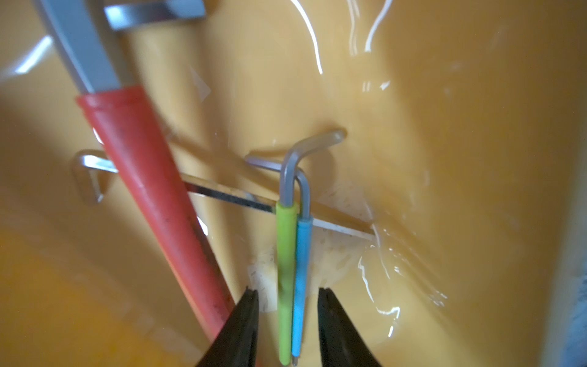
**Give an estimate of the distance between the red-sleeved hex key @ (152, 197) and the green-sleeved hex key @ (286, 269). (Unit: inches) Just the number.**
2.4

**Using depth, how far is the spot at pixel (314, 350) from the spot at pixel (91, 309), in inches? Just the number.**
5.3

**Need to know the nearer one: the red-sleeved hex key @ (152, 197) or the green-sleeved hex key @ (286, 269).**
red-sleeved hex key

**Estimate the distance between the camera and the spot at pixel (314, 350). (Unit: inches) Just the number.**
5.8

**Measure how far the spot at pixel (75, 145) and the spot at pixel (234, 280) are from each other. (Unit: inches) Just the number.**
3.5

